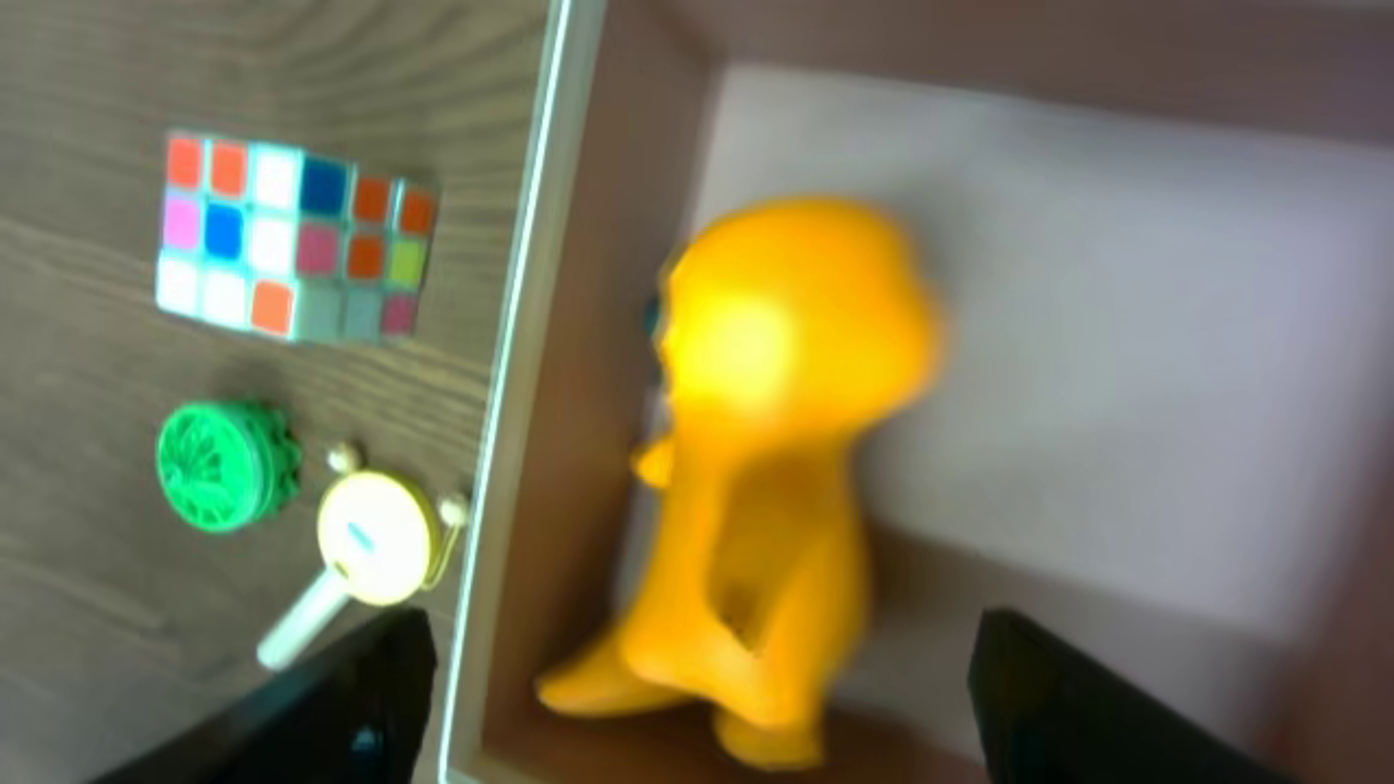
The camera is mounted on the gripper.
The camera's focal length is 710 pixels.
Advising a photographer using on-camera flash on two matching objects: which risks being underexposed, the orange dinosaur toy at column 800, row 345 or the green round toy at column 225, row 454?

The green round toy.

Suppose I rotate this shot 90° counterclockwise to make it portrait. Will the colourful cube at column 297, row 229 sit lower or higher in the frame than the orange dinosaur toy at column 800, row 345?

Lower.

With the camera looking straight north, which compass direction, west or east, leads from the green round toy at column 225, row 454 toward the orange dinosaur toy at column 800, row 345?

East.

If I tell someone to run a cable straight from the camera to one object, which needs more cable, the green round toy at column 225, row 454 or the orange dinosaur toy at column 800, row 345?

The green round toy.

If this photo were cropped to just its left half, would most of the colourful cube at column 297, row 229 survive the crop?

Yes.

